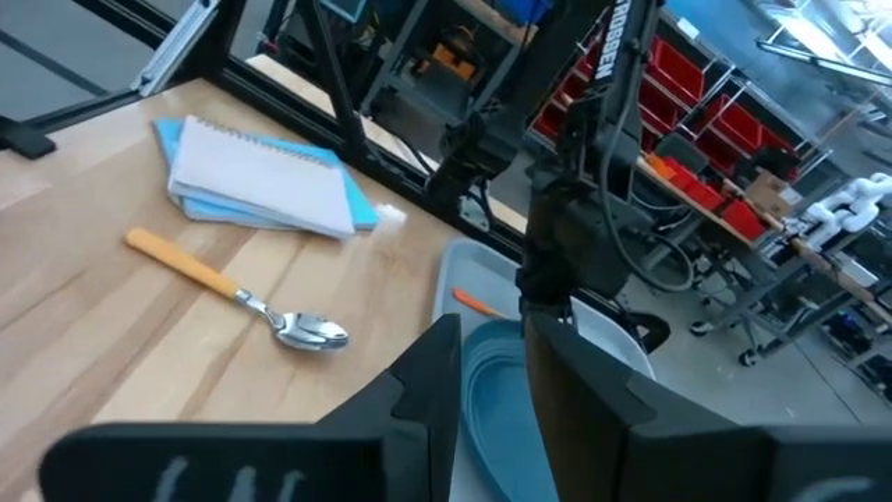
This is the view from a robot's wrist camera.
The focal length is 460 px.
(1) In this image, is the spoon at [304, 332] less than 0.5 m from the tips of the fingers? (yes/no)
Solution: yes
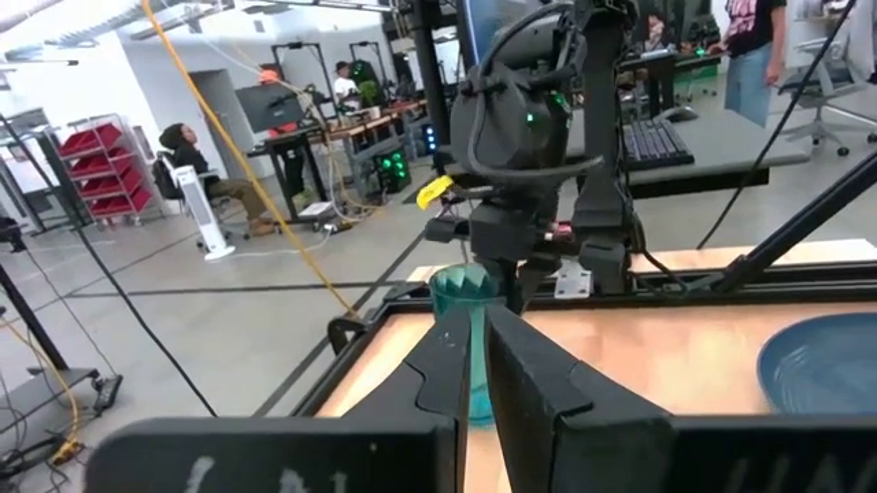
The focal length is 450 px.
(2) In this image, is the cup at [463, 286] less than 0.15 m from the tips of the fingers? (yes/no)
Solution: no
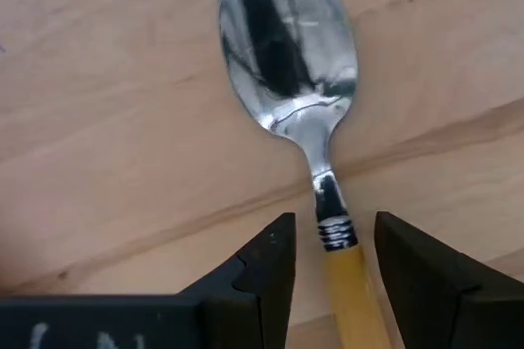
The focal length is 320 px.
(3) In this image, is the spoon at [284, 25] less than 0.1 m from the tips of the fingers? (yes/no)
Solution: yes
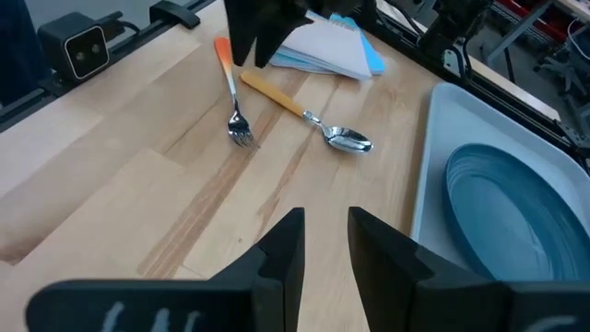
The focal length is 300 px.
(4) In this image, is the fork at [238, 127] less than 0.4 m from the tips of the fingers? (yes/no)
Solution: yes
